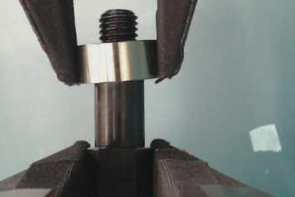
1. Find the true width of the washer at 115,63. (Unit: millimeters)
11 mm
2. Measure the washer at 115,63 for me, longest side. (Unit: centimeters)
2.0 cm
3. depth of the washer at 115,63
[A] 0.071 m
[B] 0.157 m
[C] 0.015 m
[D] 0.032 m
[B]
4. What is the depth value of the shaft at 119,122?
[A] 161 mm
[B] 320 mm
[A]
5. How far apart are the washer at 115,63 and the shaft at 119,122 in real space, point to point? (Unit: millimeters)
17 mm
